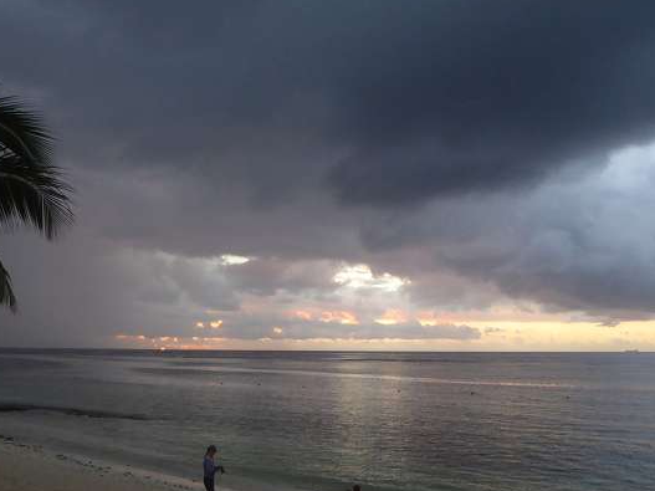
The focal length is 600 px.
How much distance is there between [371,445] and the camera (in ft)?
135

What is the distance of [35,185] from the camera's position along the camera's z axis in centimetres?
964

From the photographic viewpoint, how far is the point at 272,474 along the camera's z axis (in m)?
30.6

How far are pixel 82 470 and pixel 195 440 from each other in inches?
656

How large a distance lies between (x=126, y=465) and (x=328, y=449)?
1338 cm

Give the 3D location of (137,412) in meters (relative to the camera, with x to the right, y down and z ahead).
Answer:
(-18.25, 15.97, 56.94)

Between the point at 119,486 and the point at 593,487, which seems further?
the point at 593,487

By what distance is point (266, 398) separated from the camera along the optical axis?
3041 inches

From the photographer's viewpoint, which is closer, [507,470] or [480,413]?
[507,470]

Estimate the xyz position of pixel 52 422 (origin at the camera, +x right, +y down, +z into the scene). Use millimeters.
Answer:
(-22364, 14369, 48054)

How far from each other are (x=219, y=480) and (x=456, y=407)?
4831 centimetres

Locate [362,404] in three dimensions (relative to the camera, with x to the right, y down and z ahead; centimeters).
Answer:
(410, 1909, 7244)

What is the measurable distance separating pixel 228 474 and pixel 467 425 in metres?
29.6

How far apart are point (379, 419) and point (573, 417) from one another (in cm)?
2167

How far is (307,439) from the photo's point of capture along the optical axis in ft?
141

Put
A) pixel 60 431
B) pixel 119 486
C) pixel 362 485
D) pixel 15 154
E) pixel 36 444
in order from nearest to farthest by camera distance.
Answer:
pixel 15 154 < pixel 119 486 < pixel 362 485 < pixel 36 444 < pixel 60 431

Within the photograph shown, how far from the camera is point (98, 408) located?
59.0 m

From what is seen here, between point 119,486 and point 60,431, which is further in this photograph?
point 60,431

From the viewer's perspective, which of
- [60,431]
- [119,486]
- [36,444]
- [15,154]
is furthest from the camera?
[60,431]

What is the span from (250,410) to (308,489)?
114 feet

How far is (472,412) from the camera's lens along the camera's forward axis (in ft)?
217

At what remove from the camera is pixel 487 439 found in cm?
4554

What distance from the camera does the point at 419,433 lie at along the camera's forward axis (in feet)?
157
